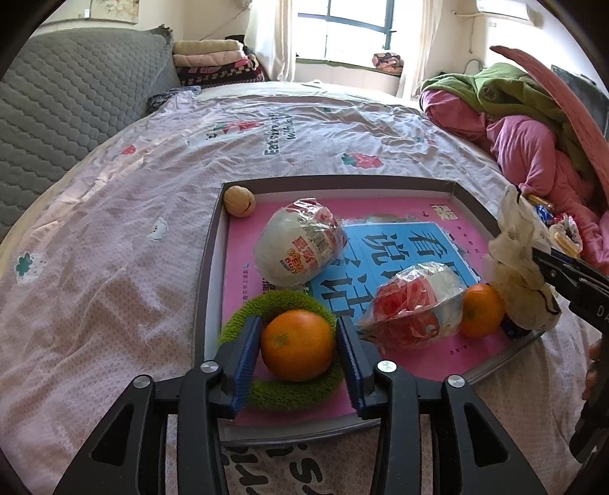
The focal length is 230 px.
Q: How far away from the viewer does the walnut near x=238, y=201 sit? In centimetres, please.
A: approx. 21 cm
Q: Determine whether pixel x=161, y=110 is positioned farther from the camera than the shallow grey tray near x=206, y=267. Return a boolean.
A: true
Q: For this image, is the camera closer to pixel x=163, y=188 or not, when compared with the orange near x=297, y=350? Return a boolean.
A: false
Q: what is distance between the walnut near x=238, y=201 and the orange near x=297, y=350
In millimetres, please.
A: approx. 161 mm
